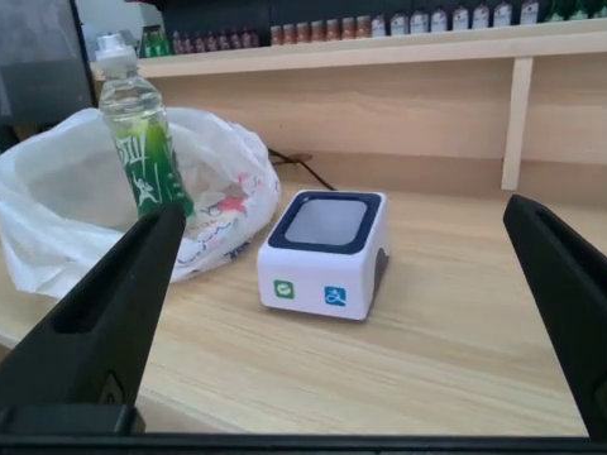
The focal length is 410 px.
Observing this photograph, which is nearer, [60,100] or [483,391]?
[483,391]

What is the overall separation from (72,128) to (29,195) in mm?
97

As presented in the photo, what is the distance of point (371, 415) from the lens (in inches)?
10.97

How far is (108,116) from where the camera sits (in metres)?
0.466

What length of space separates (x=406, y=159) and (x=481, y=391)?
16.96 inches

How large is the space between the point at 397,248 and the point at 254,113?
43.9 cm

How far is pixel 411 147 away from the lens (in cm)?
65.3

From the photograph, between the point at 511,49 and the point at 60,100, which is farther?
the point at 60,100

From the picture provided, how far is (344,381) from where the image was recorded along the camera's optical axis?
0.304m

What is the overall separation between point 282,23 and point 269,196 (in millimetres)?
1965

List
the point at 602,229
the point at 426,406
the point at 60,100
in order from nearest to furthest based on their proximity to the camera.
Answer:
the point at 426,406 → the point at 602,229 → the point at 60,100

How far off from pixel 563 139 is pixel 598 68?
92 mm

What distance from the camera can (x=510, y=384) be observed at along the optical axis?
28.1 cm

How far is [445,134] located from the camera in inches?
24.35

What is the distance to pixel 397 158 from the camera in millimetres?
659

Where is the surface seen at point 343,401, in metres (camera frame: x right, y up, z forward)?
(0.029, -0.124, 0.290)

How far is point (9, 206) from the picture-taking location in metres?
0.427

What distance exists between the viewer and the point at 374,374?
30.6cm

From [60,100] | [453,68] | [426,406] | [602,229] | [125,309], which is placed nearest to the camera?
[125,309]

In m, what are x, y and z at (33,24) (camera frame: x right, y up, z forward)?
(-0.476, 0.360, 0.738)

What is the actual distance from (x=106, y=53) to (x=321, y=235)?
0.307 metres

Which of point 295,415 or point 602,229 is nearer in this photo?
point 295,415

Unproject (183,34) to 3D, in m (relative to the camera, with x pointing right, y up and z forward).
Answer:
(-0.681, 1.103, 2.372)
